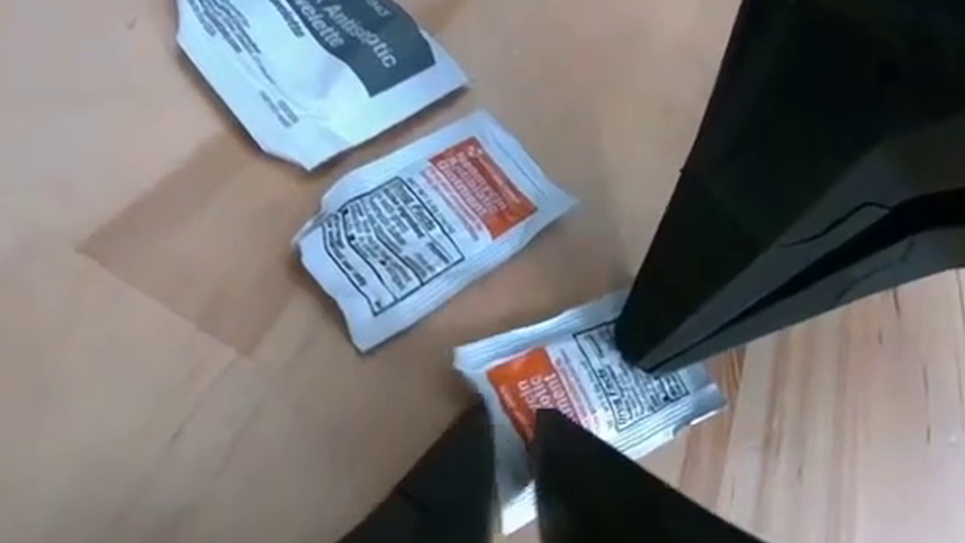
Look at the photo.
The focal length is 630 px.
If this image were a map with north pointing down, which of the orange-labelled packets @ (432, 220) or the dark-banded white packet @ (312, 51) would lie further north? the orange-labelled packets
To make the centring error on the dark-banded white packet @ (312, 51) worse, should the camera be rotated left or right? right
Suppose the lens faces south horizontally: is the dark-banded white packet @ (312, 51) more to the east or west of the image centre? east
